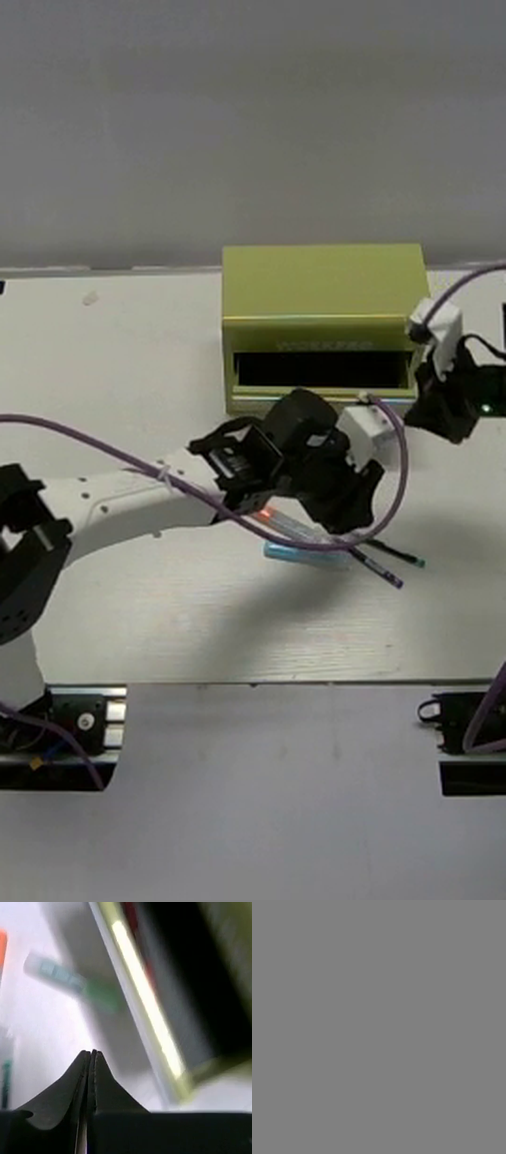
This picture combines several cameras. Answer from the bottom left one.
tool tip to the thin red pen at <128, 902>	18.5 centimetres
